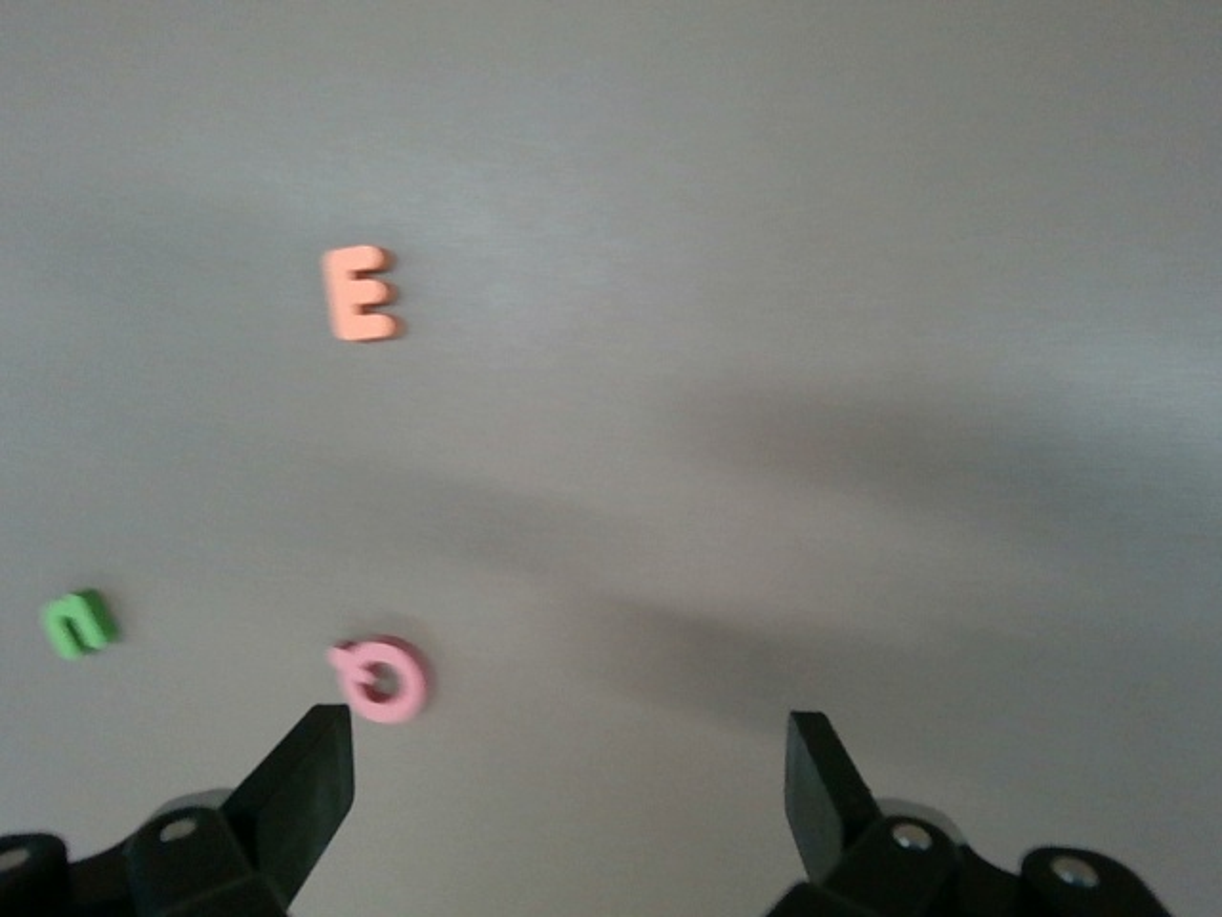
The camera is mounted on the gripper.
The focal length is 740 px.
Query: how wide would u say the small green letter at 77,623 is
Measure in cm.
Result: 2.6 centimeters.
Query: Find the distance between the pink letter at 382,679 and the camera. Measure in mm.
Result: 286 millimeters.
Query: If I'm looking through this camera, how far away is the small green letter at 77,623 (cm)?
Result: 30.5 centimeters.
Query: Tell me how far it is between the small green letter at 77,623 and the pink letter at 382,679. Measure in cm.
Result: 13.6 centimeters.
